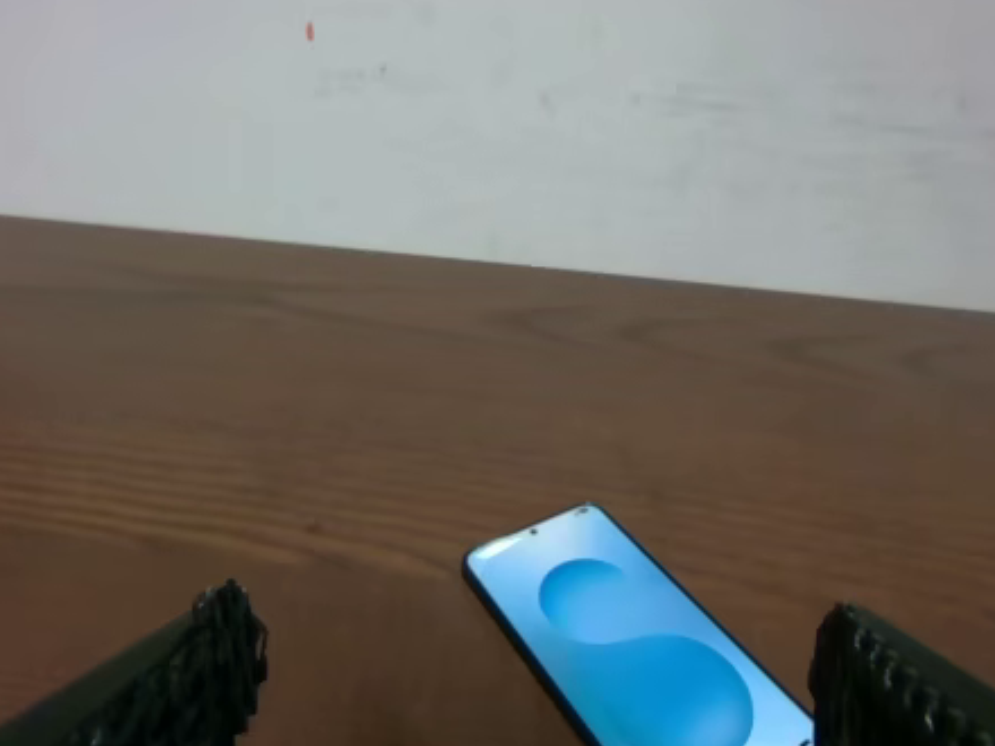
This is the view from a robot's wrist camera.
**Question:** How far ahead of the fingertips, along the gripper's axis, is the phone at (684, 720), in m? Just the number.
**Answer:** 0.111

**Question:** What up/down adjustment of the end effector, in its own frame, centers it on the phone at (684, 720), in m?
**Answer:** 0.149 down

